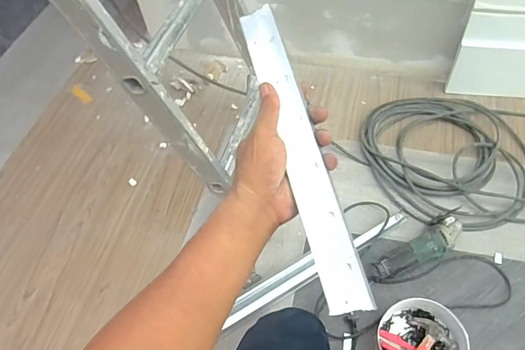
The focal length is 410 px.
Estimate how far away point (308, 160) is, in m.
0.403
